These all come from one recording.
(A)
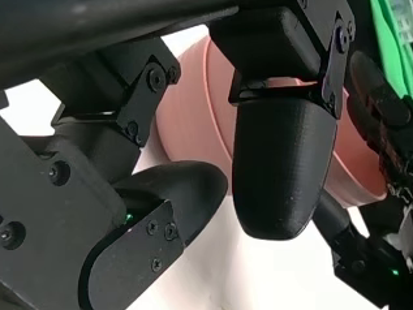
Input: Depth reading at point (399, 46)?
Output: 1060 mm
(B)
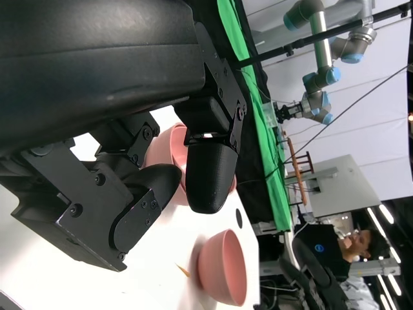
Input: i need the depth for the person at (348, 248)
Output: 1706 mm
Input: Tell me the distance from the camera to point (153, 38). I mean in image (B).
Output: 78 mm
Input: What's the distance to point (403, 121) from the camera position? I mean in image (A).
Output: 279 mm
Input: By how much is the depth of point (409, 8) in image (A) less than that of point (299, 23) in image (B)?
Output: 829 mm
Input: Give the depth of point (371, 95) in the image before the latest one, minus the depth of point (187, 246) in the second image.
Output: -106 mm
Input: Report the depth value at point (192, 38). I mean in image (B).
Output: 94 mm
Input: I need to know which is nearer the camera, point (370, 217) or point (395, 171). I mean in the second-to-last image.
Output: point (395, 171)
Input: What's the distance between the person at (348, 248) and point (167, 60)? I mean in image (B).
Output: 1992 mm
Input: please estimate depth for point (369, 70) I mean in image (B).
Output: 2045 mm
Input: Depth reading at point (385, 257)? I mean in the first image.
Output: 286 mm
